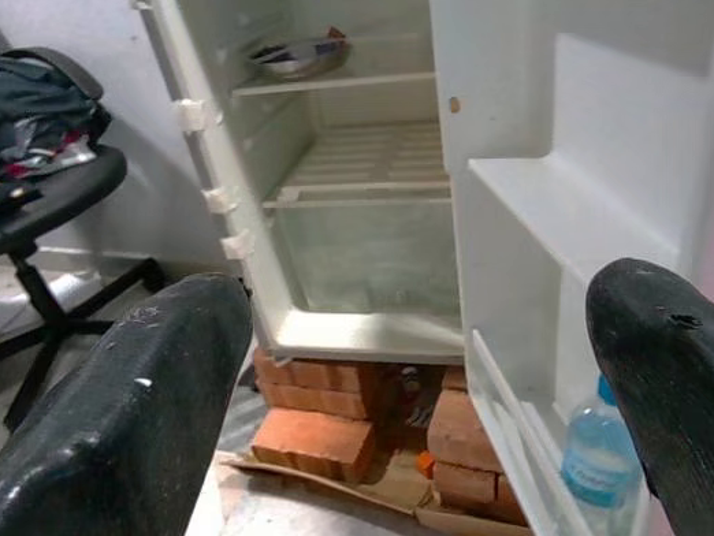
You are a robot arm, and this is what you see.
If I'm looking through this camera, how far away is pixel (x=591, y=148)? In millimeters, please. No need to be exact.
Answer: It's 435 mm away.
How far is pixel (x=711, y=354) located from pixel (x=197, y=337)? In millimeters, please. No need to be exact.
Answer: Roughly 67 mm.
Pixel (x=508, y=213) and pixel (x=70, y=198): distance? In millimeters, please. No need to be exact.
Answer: I get 881 mm.
